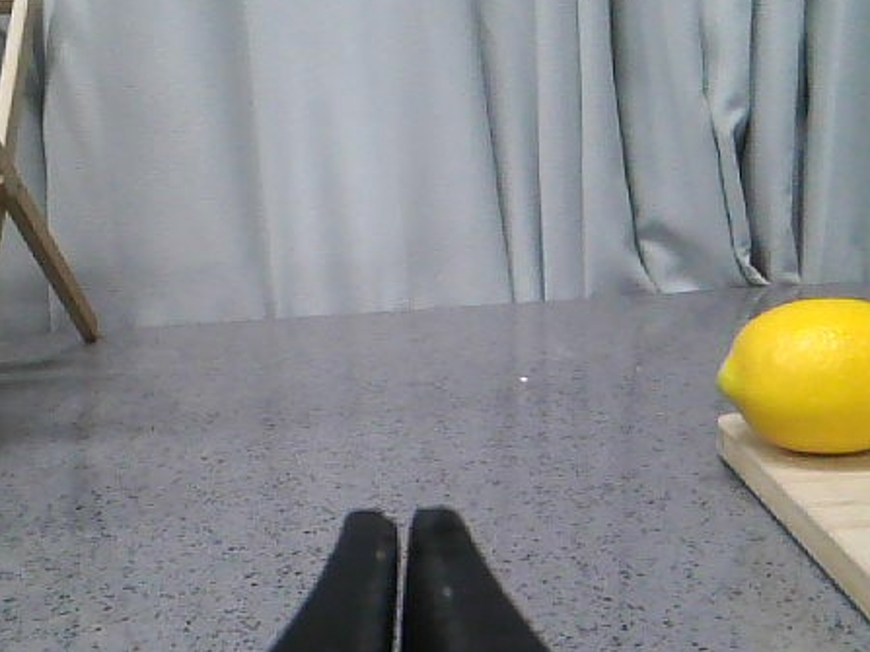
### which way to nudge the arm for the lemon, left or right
right

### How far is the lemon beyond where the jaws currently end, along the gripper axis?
approximately 24.1 centimetres

